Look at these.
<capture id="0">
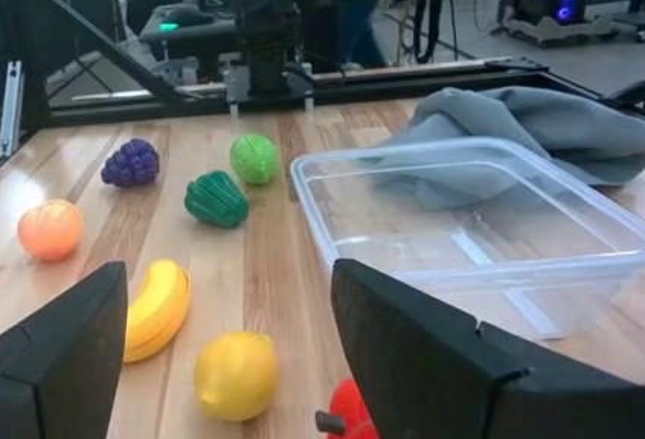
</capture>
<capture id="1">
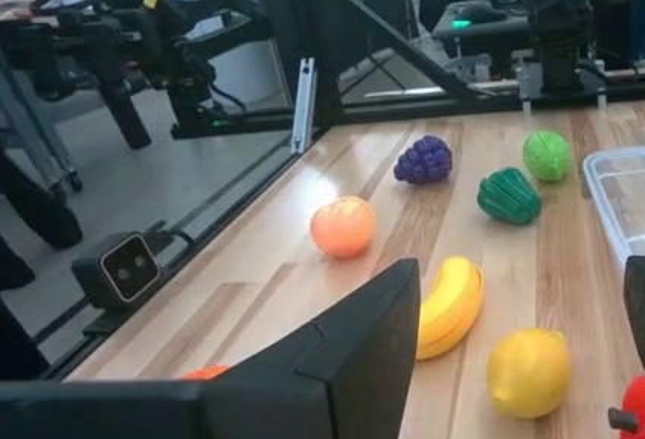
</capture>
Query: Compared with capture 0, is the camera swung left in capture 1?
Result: yes
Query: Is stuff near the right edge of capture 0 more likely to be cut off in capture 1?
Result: yes
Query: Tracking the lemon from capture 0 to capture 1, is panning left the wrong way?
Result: yes
